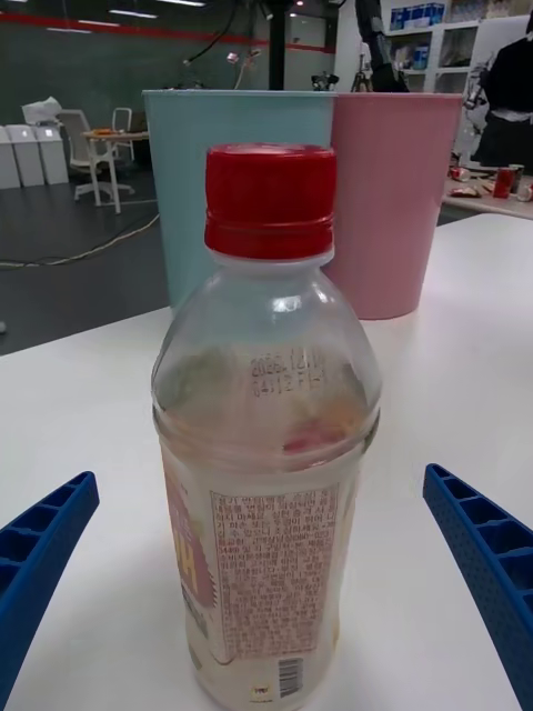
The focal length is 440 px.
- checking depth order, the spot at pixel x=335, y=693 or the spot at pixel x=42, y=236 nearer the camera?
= spot at pixel x=335, y=693
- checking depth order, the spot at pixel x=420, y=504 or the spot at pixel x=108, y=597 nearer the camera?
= spot at pixel x=108, y=597
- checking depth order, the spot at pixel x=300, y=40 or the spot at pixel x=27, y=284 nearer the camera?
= spot at pixel x=27, y=284
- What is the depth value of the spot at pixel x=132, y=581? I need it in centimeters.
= 22.2
